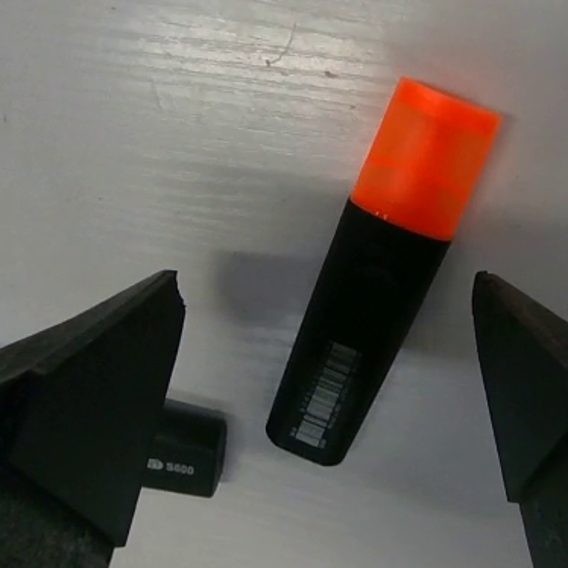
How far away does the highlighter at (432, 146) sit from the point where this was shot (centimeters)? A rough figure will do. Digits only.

14

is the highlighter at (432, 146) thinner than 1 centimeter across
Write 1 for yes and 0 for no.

0

